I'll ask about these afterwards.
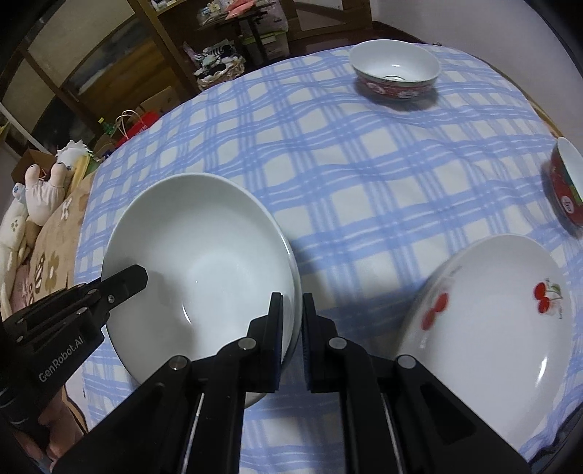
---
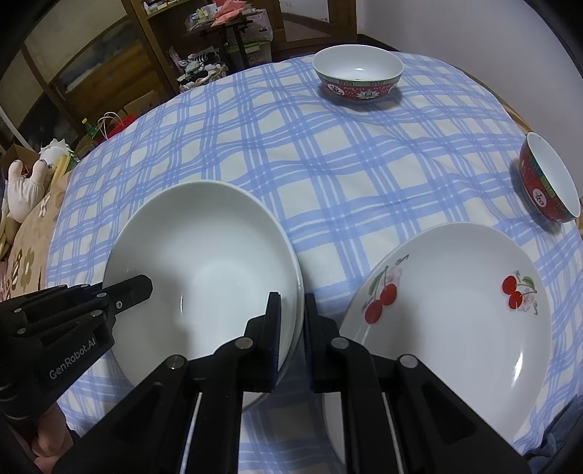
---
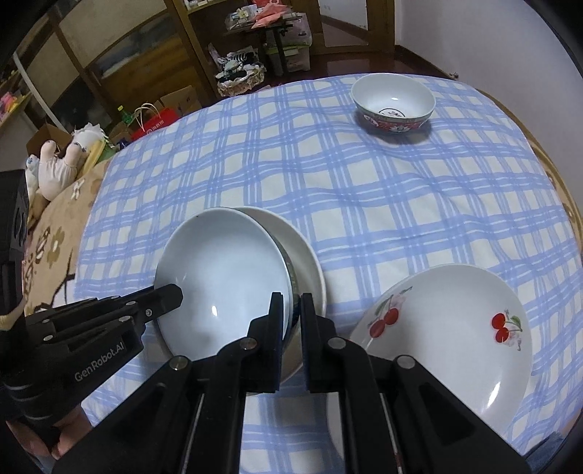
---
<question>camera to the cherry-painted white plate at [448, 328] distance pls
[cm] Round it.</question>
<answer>14 centimetres</answer>
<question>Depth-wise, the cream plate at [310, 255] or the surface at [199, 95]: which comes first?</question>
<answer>the cream plate at [310, 255]</answer>
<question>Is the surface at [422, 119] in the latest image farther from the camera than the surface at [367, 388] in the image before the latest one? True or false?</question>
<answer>true</answer>
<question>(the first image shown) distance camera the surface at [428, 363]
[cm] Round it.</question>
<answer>12 centimetres</answer>
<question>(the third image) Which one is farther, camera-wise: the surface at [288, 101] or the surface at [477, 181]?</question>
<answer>the surface at [288, 101]</answer>
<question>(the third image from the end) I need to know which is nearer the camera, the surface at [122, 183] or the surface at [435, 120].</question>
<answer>the surface at [435, 120]</answer>
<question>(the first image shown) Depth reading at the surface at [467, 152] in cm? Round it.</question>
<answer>16 centimetres</answer>
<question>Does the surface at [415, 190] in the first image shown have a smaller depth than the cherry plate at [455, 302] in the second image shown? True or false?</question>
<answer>false</answer>
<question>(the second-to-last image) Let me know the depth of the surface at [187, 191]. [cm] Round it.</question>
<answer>13 centimetres</answer>
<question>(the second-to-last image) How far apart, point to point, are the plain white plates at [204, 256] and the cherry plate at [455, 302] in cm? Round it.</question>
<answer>19 centimetres</answer>
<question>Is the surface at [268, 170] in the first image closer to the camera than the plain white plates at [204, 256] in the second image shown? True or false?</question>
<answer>false</answer>
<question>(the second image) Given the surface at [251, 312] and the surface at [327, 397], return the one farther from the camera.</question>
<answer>the surface at [251, 312]</answer>
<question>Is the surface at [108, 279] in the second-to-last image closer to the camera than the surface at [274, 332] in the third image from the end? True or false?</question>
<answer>false</answer>
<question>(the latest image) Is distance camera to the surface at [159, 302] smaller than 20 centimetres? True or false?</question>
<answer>true</answer>
